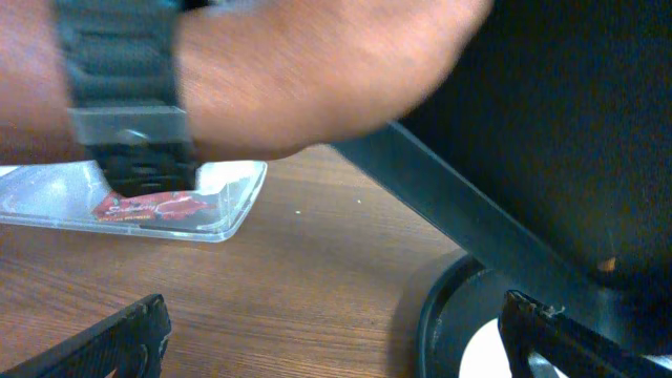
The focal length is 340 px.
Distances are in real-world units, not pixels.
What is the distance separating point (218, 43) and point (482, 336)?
0.293 metres

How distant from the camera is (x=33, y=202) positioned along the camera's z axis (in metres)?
0.380

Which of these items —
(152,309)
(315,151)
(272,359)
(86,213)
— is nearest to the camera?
(152,309)

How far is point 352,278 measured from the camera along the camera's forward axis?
1.143 ft

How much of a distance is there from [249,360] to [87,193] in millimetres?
263

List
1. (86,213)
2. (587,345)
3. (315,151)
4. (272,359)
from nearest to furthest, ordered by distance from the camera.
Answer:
(587,345) → (272,359) → (86,213) → (315,151)

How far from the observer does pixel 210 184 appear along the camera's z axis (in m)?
0.354

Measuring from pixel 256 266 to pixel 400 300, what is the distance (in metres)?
0.150

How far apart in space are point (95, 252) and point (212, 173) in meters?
0.153

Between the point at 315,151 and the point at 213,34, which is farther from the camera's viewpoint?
the point at 315,151

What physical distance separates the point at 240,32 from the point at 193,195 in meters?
0.314

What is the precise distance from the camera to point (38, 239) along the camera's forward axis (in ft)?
1.205

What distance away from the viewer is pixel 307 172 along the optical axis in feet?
1.775

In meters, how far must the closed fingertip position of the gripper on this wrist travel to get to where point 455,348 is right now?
0.231

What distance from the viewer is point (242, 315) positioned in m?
0.302

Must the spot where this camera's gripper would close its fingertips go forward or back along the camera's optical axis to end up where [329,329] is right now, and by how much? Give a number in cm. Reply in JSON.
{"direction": "forward", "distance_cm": 20.0}

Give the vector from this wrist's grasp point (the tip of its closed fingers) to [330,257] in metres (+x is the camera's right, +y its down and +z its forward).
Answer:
(-0.007, 0.040, 0.280)

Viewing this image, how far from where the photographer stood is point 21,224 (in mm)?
389

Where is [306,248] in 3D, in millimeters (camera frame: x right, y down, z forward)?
(-35, 65, 385)

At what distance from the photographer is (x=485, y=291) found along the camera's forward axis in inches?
13.27

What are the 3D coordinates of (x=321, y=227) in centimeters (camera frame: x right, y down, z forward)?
(-1.9, 4.5, 42.2)

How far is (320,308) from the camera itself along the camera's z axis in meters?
0.314

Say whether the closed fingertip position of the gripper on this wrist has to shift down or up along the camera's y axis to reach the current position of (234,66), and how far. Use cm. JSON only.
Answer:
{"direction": "up", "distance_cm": 6.7}

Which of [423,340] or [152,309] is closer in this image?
[152,309]

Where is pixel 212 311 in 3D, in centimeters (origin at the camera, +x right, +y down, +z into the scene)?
(-11.1, 10.8, 30.3)

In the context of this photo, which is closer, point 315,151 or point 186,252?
point 186,252

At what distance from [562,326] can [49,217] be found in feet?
1.615
